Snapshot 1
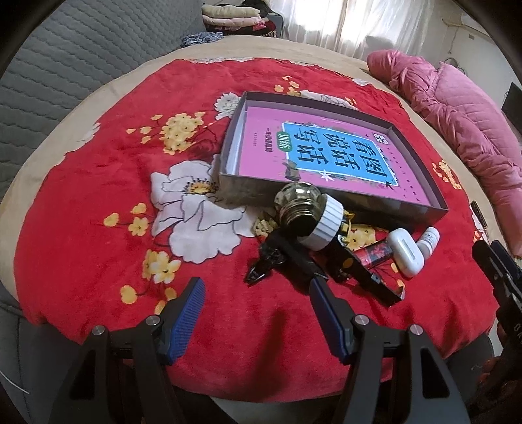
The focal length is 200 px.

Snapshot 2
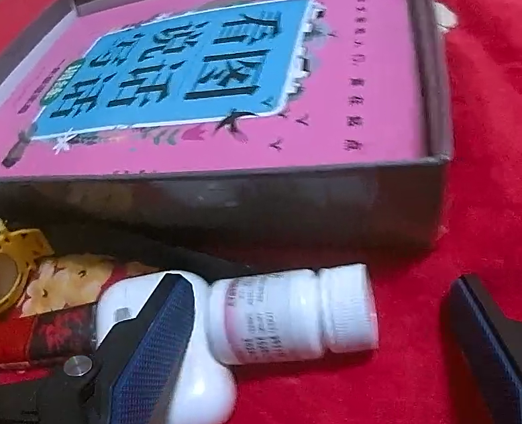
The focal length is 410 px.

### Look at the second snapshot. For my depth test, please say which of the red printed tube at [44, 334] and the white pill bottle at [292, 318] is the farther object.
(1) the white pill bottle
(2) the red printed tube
(2) the red printed tube

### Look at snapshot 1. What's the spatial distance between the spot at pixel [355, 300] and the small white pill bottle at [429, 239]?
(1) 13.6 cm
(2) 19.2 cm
(1) 13.6 cm

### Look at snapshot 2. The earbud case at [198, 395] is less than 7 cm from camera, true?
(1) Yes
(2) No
(2) No

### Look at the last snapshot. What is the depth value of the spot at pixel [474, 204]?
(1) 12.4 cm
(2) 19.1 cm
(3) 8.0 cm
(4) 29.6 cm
(1) 12.4 cm

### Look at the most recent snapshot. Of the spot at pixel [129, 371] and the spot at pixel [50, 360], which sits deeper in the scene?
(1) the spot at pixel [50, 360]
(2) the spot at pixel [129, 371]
(1) the spot at pixel [50, 360]

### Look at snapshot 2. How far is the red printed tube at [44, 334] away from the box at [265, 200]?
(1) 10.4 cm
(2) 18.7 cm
(1) 10.4 cm

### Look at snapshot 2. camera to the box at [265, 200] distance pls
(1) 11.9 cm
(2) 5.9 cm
(1) 11.9 cm

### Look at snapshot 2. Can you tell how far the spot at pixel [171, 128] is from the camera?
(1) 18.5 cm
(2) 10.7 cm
(1) 18.5 cm

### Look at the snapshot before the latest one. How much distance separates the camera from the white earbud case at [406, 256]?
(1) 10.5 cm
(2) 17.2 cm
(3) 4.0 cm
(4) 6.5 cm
(2) 17.2 cm

